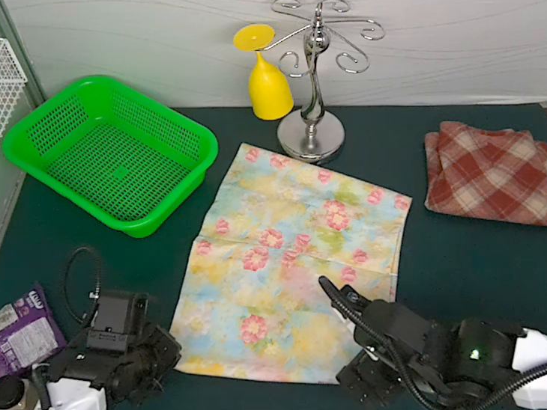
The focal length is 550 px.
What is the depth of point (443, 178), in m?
1.06
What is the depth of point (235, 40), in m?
0.98
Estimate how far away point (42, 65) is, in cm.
117.2
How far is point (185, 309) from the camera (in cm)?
93.0
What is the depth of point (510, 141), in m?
1.12
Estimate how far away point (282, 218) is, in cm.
105.4
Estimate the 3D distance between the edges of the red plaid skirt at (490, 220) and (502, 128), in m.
0.21
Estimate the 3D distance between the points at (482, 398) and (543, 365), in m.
0.07
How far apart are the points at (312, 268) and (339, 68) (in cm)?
35.2
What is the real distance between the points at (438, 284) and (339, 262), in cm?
17.8
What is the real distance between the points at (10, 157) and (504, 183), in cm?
95.2
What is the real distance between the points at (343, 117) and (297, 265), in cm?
37.4
